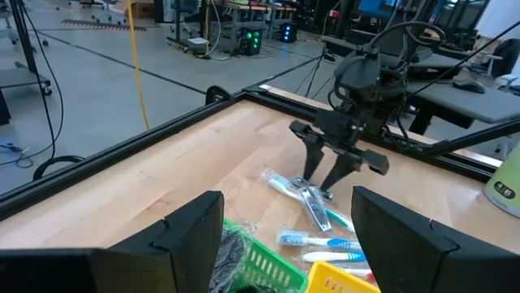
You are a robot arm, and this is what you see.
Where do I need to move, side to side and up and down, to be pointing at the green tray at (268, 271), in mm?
4 millimetres left / 152 millimetres down
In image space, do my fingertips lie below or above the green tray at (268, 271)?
above
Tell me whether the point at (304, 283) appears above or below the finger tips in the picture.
below
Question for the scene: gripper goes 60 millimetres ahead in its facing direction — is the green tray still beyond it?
yes
